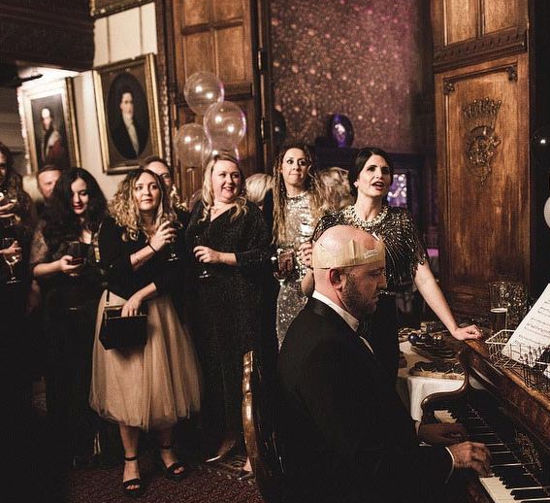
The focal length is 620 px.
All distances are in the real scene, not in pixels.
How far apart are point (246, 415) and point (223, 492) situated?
7.32ft

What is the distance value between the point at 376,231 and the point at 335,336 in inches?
58.1

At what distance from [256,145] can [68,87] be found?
2770 millimetres

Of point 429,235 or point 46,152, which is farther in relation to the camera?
point 429,235

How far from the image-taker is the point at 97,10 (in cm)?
690

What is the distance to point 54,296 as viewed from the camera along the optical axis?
4.10 m

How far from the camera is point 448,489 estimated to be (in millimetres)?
1888

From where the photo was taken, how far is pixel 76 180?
13.6ft

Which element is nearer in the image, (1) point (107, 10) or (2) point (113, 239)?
(2) point (113, 239)

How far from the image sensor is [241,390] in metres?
3.86

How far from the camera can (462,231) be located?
15.8 feet

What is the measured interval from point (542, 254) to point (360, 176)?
1980 millimetres

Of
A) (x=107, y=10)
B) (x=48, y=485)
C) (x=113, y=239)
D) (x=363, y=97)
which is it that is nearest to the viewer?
(x=48, y=485)

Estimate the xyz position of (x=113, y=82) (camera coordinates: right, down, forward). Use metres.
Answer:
(-1.76, -1.83, 6.84)

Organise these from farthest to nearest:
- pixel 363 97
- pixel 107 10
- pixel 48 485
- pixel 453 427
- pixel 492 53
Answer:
pixel 363 97 → pixel 107 10 → pixel 492 53 → pixel 453 427 → pixel 48 485

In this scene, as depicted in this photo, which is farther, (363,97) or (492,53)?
(363,97)

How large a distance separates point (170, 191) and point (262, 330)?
132cm

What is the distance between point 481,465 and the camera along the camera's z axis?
1.75 metres

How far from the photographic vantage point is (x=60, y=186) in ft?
13.6

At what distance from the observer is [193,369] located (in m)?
3.94

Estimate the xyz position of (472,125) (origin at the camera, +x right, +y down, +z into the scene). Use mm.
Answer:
(1473, -933, 4682)

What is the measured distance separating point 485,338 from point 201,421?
7.26 feet

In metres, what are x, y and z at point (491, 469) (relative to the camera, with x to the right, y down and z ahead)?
(0.63, 0.64, 1.80)
